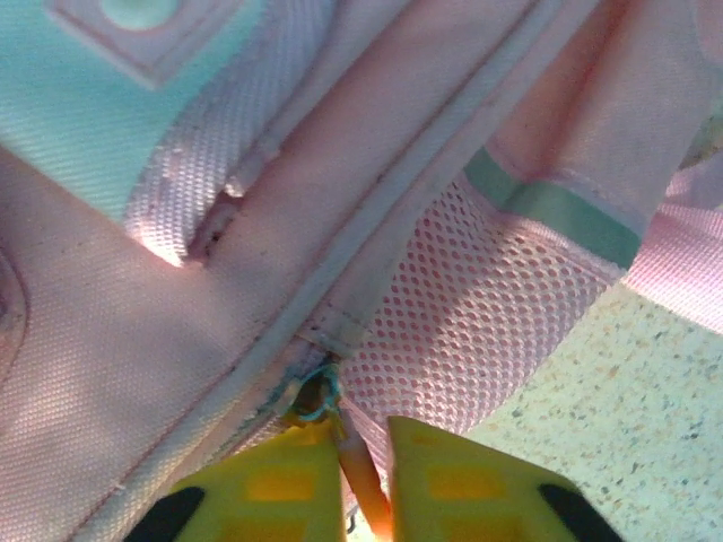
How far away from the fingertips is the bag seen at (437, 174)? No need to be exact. 0.06 metres.
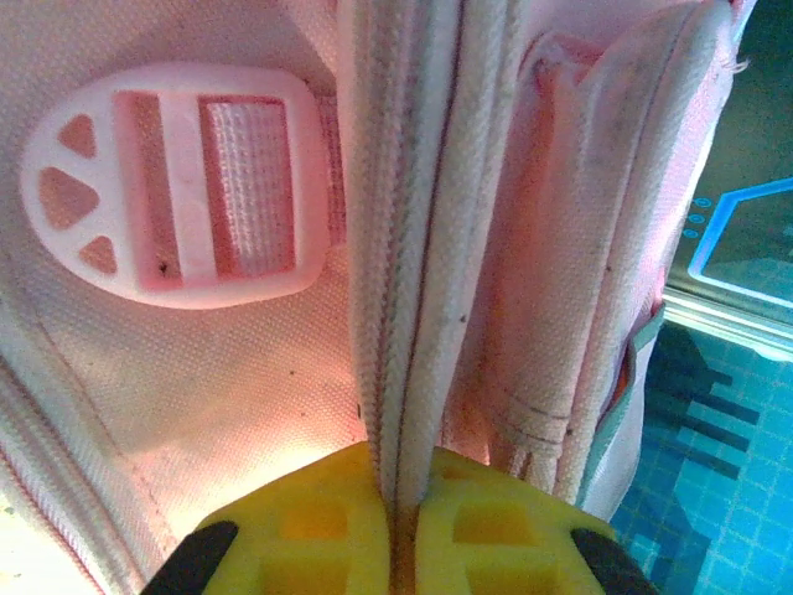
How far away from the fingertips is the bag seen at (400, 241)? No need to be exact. 0.05 metres.
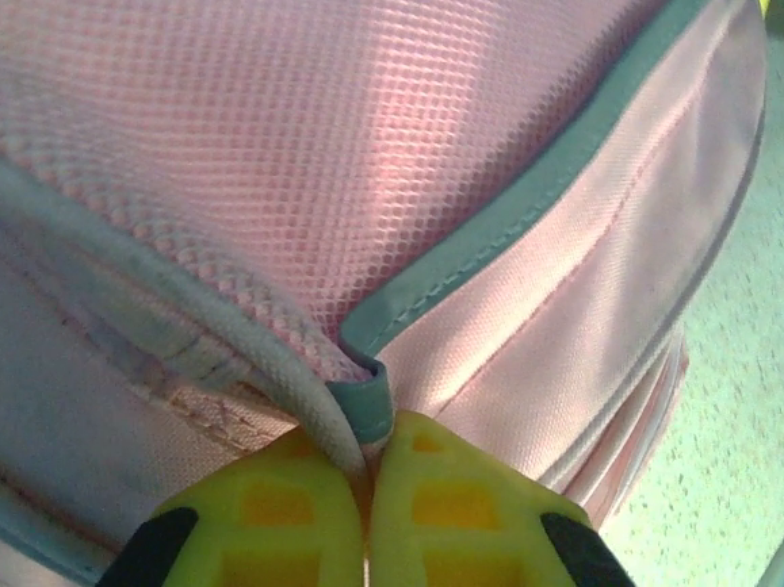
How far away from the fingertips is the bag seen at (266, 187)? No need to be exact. 0.05 metres.
